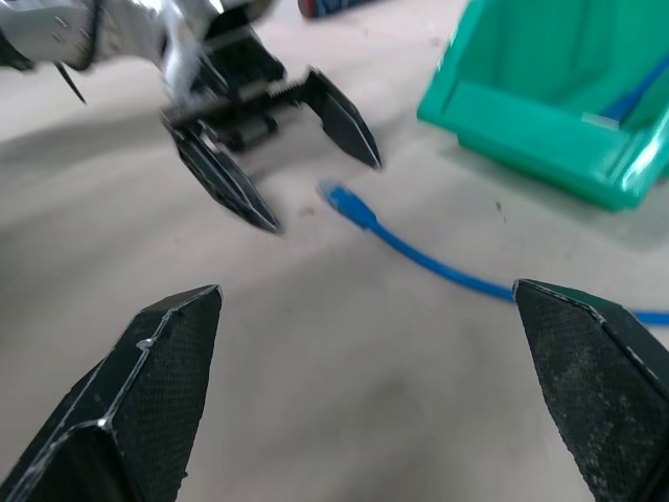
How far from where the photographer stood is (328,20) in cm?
46.3

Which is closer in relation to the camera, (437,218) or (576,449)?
(576,449)

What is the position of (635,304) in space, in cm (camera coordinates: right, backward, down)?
(11.2, -14.9, 2.0)

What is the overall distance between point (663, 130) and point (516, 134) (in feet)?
0.18

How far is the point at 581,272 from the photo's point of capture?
163mm

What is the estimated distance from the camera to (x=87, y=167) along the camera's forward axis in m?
0.29

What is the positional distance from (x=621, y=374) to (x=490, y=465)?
5.3 cm

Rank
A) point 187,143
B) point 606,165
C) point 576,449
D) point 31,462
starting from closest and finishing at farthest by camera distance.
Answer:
point 31,462 < point 576,449 < point 606,165 < point 187,143

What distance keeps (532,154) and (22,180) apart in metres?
0.33

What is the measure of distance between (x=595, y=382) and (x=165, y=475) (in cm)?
7.5

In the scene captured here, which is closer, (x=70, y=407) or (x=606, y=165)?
(x=70, y=407)

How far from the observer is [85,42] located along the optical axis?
10.22 inches

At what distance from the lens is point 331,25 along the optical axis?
1.466ft

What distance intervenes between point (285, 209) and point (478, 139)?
0.346ft

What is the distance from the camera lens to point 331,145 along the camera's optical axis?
0.26 metres

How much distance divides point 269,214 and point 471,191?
0.10 meters

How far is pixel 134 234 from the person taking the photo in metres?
0.23

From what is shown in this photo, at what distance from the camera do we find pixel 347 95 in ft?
1.00

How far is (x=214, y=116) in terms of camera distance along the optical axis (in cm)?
23.3

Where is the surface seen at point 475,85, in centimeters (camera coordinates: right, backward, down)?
(7.3, -20.4, -8.2)

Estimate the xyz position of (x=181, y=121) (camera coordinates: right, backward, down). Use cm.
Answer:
(-7.7, -21.4, -6.7)

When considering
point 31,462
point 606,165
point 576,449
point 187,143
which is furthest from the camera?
point 187,143

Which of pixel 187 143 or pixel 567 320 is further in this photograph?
pixel 187 143
